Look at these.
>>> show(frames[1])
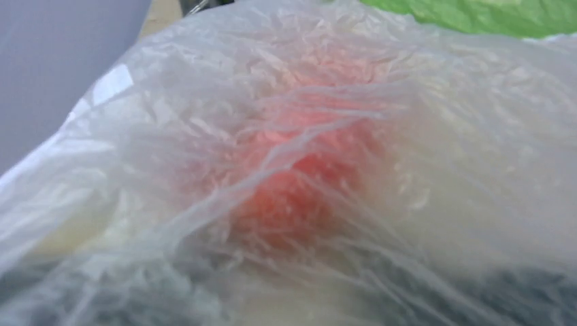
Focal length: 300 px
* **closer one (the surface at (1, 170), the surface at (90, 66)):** The surface at (1, 170).
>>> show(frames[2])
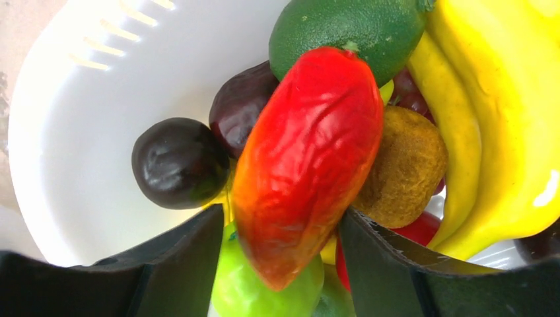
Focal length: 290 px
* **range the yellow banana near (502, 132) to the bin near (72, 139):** 21.3 cm.
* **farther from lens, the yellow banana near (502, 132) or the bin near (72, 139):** The bin.
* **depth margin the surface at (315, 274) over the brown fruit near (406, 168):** 4.3 cm.
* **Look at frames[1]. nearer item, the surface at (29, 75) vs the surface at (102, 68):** The surface at (29, 75).
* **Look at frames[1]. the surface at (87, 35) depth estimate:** 46.9 cm.
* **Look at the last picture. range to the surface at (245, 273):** 16.6 cm.
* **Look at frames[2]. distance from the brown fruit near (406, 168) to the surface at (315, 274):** 9.1 cm.
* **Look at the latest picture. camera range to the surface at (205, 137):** 18.4 cm.
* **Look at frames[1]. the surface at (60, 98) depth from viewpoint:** 45.2 cm.
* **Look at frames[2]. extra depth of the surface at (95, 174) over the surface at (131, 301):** 11.4 cm.
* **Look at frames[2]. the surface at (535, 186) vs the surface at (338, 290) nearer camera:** The surface at (535, 186).
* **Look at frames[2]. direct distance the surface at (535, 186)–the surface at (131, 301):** 15.3 cm.
